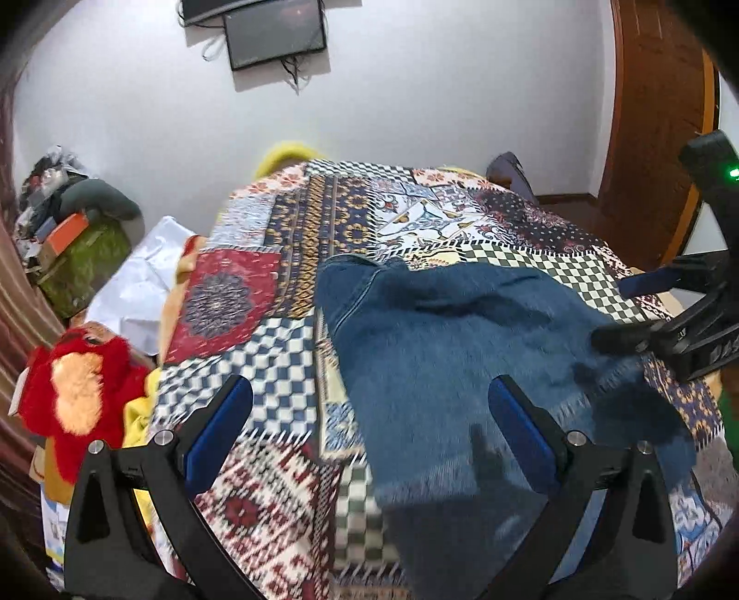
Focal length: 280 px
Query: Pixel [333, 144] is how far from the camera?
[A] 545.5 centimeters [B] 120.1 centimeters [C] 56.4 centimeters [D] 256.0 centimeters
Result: B
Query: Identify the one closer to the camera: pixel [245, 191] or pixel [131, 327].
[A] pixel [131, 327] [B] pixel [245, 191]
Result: A
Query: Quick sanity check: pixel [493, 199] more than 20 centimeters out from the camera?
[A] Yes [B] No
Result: A
